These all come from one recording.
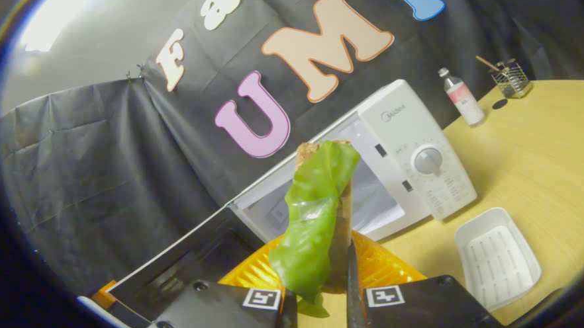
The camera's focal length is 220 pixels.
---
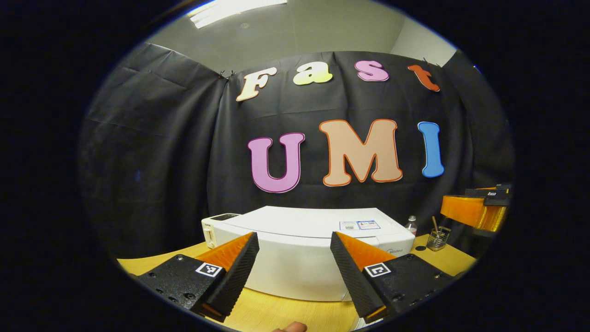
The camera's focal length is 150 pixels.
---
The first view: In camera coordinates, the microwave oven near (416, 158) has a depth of 0.245 meters.
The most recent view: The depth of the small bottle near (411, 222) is 0.412 meters.
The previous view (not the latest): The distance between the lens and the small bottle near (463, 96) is 0.369 meters.
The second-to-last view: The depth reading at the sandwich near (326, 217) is 0.099 meters.
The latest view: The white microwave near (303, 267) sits 0.200 meters from the camera.
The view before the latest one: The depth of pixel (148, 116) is 0.956 meters.
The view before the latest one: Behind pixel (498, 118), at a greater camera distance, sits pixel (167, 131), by 0.693 meters.
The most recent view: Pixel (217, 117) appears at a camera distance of 0.853 meters.
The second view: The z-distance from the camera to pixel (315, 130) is 0.597 meters.
